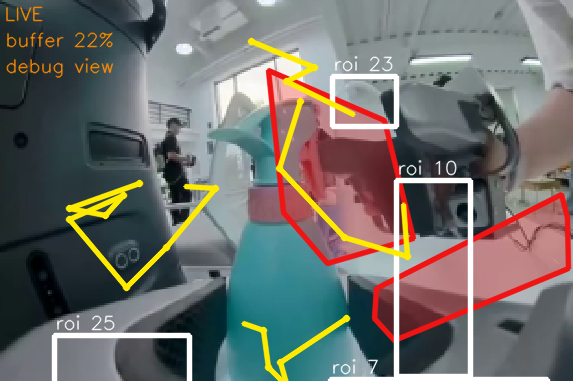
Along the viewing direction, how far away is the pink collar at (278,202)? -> roughly 9.7 cm
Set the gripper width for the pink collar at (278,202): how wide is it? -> roughly 1.9 cm
